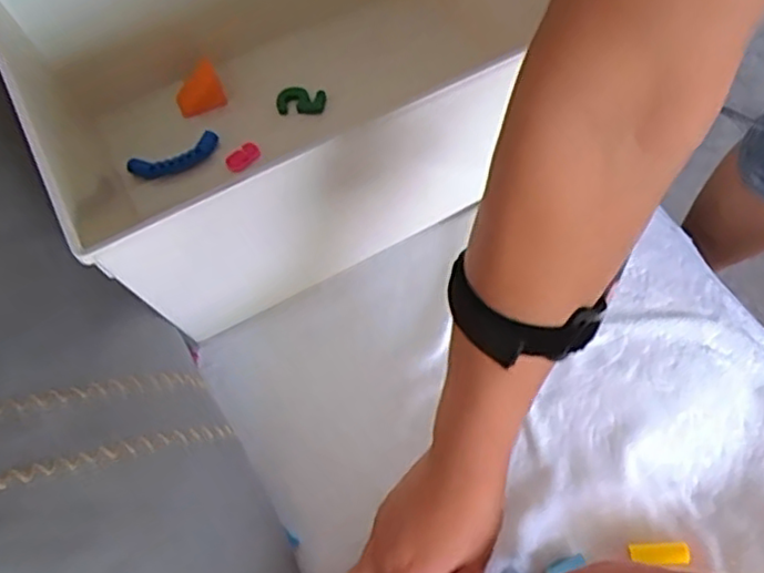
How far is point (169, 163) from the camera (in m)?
0.629
